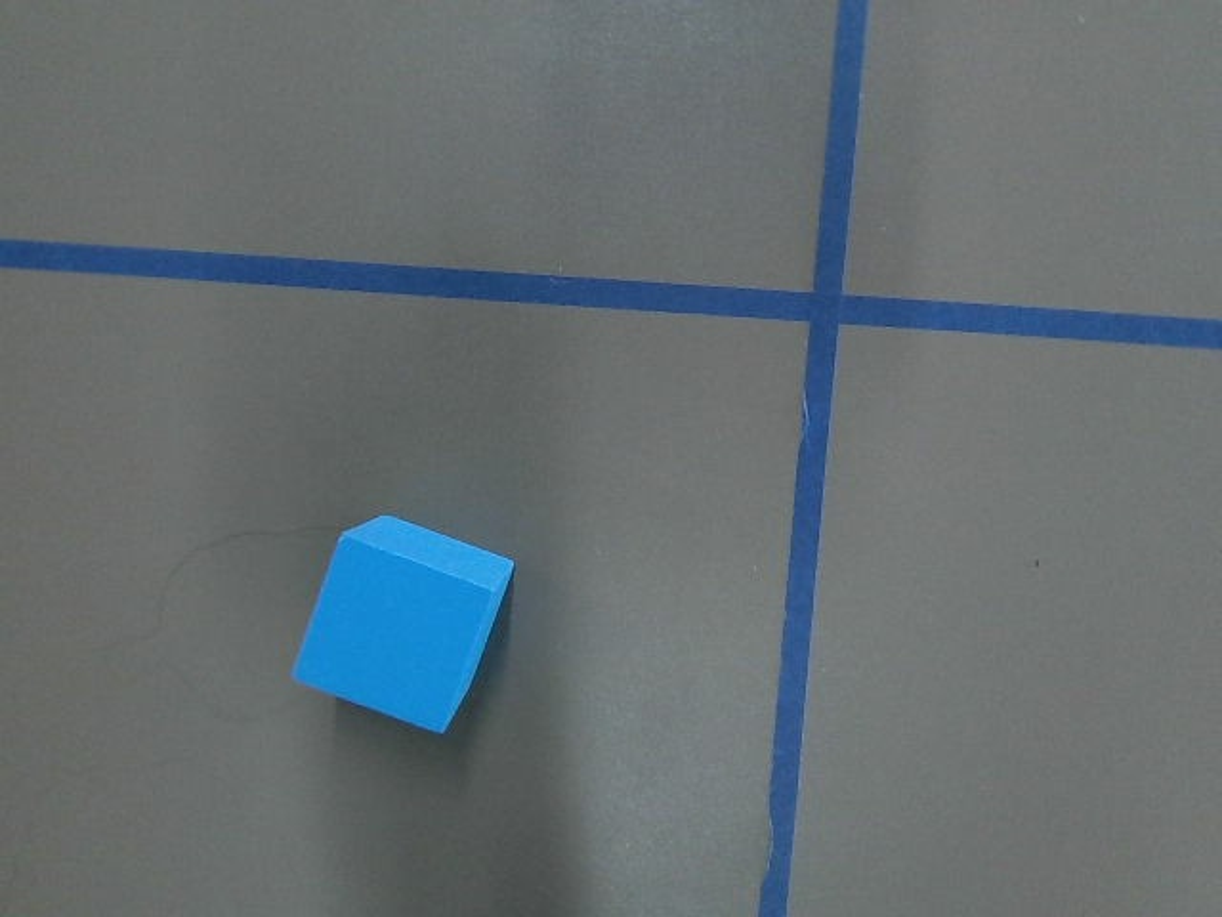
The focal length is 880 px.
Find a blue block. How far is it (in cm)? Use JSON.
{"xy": [409, 600], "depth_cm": 27.0}
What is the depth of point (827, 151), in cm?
30.9
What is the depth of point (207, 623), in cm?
32.4
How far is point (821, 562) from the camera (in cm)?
31.9
